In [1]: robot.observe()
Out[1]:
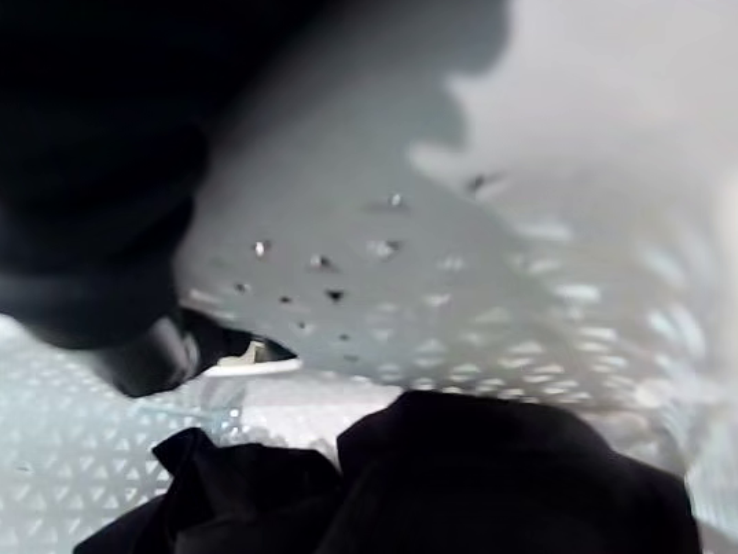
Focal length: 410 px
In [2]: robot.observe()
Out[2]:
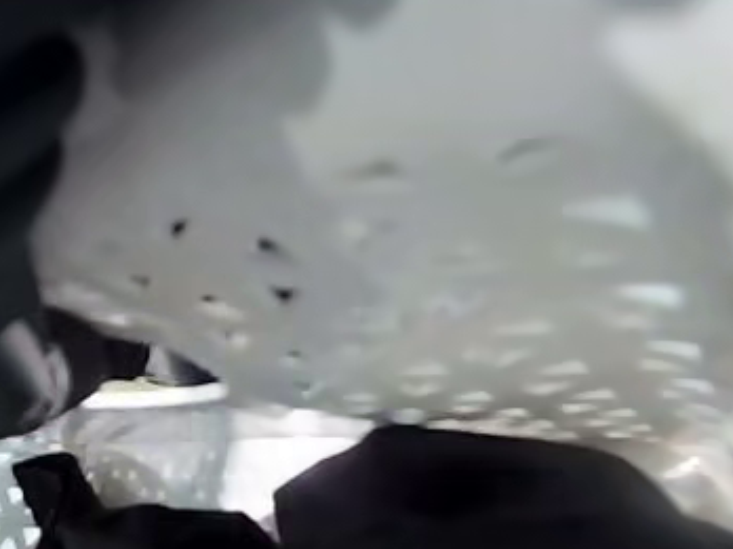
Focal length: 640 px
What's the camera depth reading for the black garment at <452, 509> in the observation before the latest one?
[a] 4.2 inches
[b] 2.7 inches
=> [a] 4.2 inches
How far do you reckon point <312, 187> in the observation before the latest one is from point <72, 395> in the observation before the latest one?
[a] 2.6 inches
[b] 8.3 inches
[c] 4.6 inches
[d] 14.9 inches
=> [b] 8.3 inches
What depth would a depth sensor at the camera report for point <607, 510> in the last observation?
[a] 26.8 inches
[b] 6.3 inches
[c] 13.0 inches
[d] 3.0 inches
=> [b] 6.3 inches
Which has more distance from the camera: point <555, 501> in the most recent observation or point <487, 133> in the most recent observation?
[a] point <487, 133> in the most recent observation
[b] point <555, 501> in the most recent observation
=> [b] point <555, 501> in the most recent observation
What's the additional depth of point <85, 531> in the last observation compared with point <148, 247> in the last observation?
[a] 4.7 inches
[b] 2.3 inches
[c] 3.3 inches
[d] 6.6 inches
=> [c] 3.3 inches
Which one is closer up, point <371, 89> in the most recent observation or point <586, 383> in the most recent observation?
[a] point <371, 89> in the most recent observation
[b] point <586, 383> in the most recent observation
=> [a] point <371, 89> in the most recent observation
